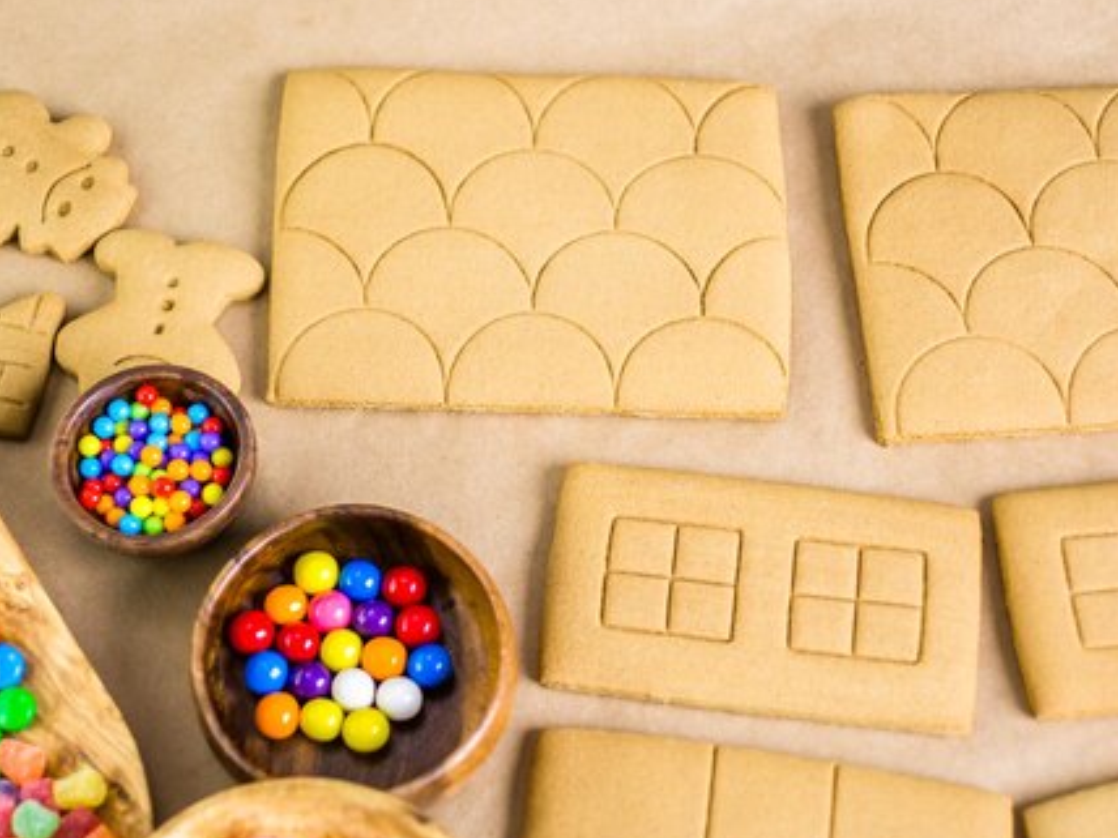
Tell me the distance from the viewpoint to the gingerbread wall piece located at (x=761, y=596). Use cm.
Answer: The camera is 58.6 cm from the gingerbread wall piece located at (x=761, y=596).
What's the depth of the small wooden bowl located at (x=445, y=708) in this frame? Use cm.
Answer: I'd estimate 57.4 cm.
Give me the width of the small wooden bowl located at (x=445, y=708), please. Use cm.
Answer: Maybe 8.8 cm.
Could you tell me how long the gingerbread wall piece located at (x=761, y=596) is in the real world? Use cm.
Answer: About 12.1 cm, I think.
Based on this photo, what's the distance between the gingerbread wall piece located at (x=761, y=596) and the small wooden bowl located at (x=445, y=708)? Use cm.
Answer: Just about 9.4 cm.
